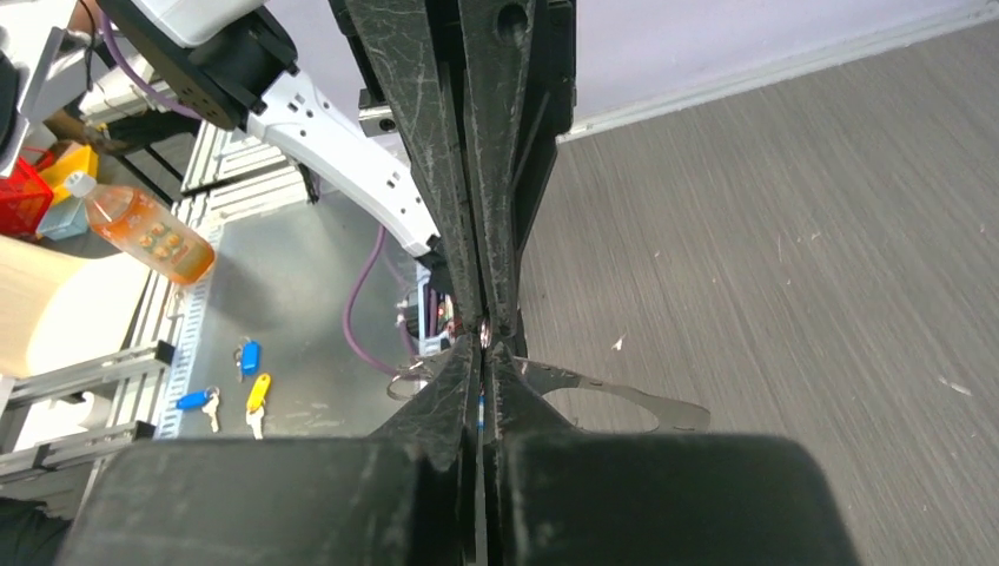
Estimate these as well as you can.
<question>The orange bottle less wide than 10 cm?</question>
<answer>yep</answer>
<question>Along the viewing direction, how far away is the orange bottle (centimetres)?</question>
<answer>The range from the camera to the orange bottle is 67.4 cm.</answer>
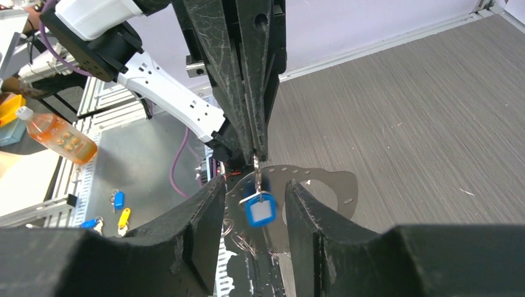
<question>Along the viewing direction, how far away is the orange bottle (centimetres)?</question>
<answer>The range from the camera to the orange bottle is 67.2 cm.</answer>
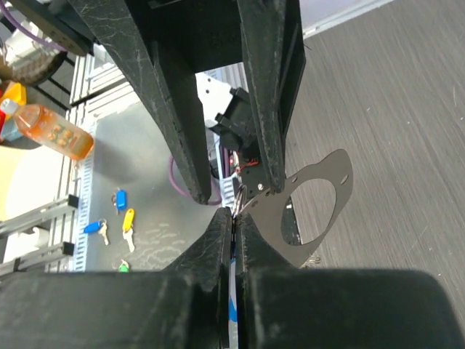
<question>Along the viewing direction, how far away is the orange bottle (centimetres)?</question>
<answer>The range from the camera to the orange bottle is 70.1 cm.</answer>
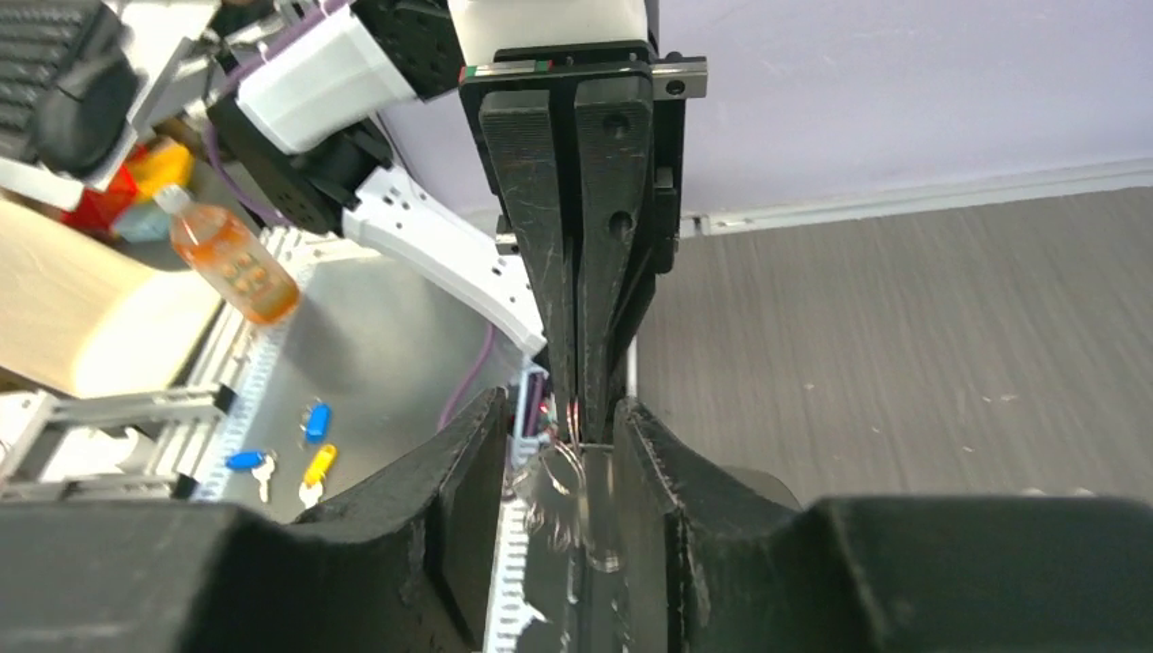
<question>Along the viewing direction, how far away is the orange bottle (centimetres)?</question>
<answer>The range from the camera to the orange bottle is 70.1 cm.</answer>
